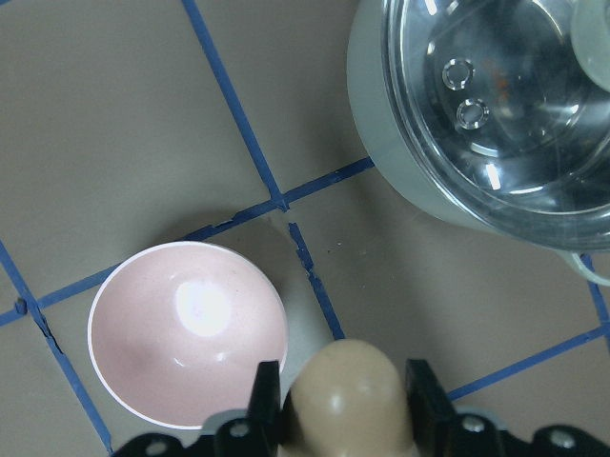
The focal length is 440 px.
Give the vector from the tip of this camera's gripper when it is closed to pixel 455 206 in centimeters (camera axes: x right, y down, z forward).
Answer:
(7.6, -7.1, 10.5)

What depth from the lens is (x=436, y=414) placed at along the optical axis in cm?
12.0

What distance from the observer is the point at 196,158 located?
14.87 inches

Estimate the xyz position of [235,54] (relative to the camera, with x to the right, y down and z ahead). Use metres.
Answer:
(-0.061, -0.144, 0.366)

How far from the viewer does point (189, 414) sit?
0.348m

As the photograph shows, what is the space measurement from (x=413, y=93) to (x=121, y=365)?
0.974 ft

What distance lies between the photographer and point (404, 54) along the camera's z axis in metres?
0.251

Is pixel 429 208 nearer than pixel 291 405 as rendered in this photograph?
No

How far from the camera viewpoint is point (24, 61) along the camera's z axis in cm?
35.7

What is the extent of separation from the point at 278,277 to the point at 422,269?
132 millimetres

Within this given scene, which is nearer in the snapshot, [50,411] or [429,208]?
[429,208]

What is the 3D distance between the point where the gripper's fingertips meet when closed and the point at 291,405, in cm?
2.5

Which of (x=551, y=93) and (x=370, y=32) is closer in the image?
(x=370, y=32)

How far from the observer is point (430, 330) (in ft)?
1.366

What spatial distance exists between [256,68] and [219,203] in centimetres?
11.9

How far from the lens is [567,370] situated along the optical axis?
0.432 metres

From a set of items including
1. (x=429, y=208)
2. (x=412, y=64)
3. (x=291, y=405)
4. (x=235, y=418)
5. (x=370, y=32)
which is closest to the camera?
(x=235, y=418)

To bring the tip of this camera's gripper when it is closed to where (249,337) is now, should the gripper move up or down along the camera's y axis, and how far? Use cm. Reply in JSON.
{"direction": "down", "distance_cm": 3.8}

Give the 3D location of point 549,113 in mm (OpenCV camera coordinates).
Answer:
(187, -89, 342)

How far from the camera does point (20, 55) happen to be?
0.356 m

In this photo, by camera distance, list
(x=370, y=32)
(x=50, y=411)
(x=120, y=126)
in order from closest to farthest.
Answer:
1. (x=370, y=32)
2. (x=120, y=126)
3. (x=50, y=411)

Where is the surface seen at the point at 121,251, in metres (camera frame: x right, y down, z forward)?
(-0.165, 0.021, 0.387)

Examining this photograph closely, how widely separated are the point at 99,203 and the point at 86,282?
0.238 feet

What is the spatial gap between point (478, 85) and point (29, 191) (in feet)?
1.242

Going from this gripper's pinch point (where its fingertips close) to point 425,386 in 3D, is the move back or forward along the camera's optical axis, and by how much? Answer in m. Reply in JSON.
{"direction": "back", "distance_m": 0.024}

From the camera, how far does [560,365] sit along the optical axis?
16.94 inches

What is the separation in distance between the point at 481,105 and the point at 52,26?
347 mm
